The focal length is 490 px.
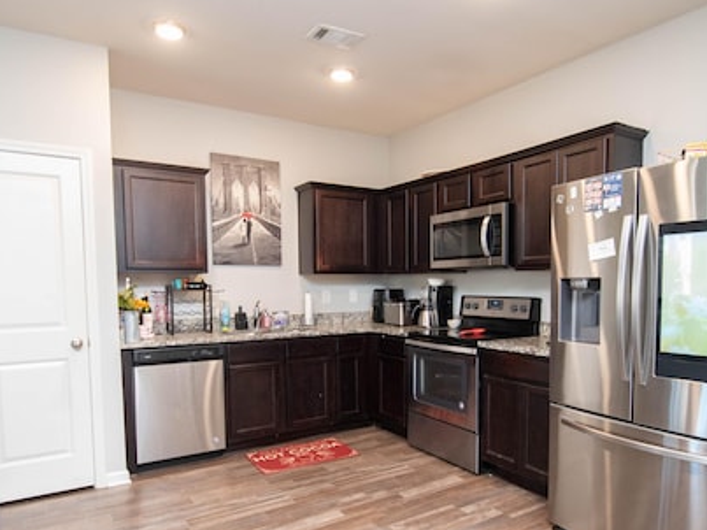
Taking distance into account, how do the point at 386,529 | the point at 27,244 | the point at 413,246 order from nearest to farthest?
the point at 386,529 → the point at 27,244 → the point at 413,246

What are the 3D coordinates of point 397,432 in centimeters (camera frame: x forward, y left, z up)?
(410, -37, -144)

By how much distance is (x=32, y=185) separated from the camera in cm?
308

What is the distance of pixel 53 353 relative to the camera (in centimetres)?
309

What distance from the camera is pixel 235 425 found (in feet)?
12.1

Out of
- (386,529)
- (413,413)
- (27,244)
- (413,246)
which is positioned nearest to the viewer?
(386,529)

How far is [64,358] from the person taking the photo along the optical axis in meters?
3.12

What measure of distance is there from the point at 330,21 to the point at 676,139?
7.11ft

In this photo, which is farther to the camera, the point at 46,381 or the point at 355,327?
the point at 355,327

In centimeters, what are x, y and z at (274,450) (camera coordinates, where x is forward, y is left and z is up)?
(377, 62, -146)

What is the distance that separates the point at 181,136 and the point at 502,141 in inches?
105

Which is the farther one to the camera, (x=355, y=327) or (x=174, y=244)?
(x=355, y=327)

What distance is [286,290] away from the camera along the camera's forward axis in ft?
15.5

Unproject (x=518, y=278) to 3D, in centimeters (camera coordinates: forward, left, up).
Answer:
(388, -131, -11)

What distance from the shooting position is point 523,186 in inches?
136

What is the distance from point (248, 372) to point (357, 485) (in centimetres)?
123

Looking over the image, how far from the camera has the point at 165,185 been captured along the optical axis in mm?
3770

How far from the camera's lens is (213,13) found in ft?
9.57

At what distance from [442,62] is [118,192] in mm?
2473

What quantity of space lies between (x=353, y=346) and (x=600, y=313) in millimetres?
2359

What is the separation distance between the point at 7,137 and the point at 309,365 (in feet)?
8.26

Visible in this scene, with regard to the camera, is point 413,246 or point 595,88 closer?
point 595,88

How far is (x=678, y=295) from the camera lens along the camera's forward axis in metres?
2.01
